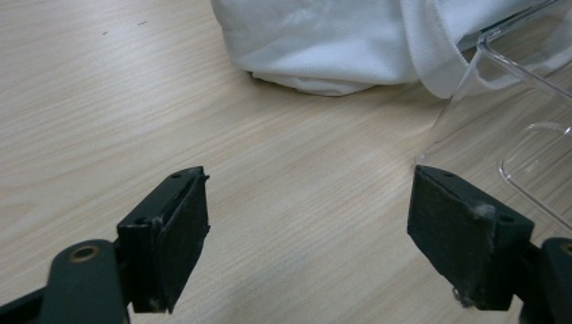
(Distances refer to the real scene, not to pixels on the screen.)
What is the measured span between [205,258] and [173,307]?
6.7 centimetres

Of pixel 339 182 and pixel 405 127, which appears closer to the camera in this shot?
pixel 339 182

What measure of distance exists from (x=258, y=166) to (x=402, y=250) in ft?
0.288

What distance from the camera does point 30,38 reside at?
244 mm

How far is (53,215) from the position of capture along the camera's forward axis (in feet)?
0.485

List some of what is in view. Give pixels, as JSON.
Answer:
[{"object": "box", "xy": [513, 135]}]

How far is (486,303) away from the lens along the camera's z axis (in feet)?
0.214

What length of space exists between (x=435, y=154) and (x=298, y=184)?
0.265 ft

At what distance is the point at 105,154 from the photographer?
0.172 metres

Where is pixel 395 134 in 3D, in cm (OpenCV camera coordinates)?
(7.1, -1.8, 18.8)

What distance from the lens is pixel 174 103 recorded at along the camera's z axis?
0.200m

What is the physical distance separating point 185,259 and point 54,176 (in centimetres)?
13.3

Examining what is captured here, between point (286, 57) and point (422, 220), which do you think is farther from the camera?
point (286, 57)

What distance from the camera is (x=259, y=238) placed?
144mm

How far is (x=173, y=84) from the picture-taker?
0.698 ft

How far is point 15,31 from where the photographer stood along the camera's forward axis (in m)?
0.249

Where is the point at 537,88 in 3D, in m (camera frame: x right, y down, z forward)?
(0.087, -0.025, 0.100)
